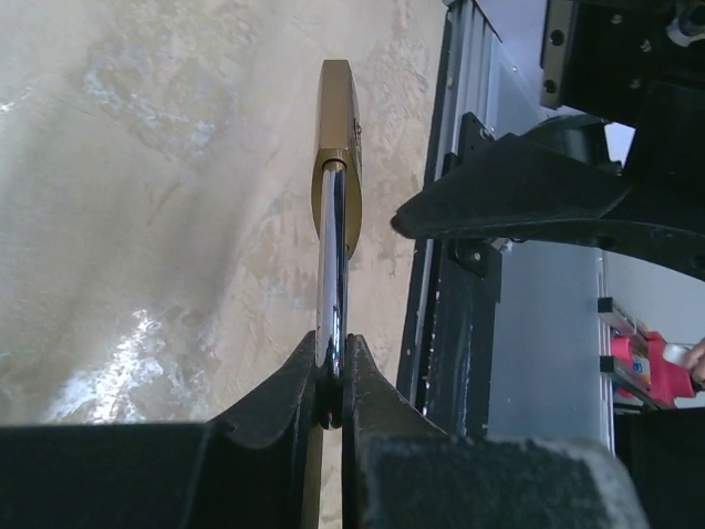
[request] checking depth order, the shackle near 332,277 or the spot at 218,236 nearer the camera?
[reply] the shackle near 332,277
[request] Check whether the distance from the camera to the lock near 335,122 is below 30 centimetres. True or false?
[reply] true
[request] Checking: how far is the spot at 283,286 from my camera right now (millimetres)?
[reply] 304 millimetres
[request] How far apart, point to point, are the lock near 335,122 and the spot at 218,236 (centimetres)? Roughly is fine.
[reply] 16 centimetres
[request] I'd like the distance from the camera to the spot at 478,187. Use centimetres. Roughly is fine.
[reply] 18 centimetres
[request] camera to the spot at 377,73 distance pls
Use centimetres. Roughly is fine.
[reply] 42 centimetres
